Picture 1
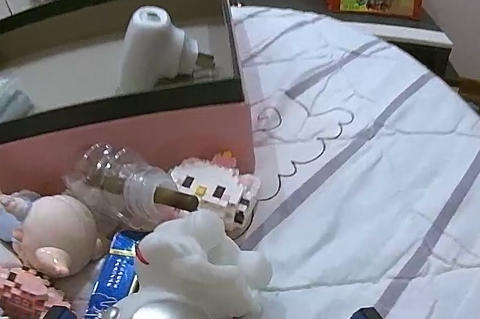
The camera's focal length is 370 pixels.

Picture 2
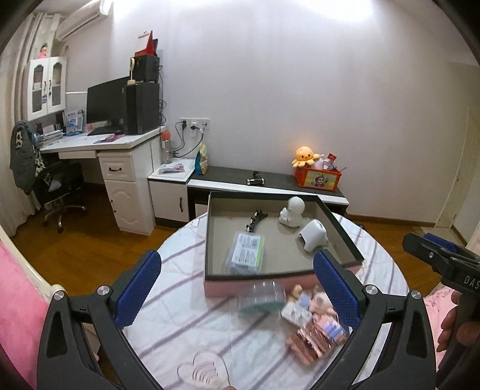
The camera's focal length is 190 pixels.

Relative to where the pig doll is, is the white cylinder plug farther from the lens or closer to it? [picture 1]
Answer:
Farther
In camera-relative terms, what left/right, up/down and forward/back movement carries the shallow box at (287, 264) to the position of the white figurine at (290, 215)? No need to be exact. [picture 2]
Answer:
0.03 m to the right, then 0.08 m up, then 0.09 m forward
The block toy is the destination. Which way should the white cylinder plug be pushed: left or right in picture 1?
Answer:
Left
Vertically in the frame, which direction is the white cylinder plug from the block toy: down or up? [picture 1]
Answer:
Up
